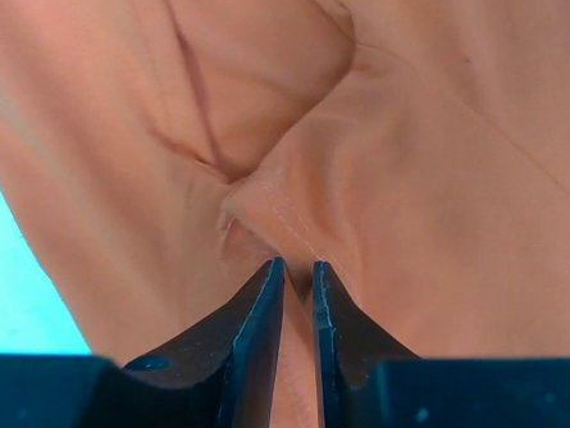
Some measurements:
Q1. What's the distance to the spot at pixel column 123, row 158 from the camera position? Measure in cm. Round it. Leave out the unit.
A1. 18

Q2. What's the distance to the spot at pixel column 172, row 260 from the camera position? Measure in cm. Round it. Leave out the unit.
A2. 19

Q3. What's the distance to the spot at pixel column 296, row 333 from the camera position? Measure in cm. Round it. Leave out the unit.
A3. 17

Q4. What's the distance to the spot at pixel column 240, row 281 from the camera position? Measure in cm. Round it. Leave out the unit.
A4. 13

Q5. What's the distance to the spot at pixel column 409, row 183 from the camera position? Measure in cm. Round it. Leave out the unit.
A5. 17

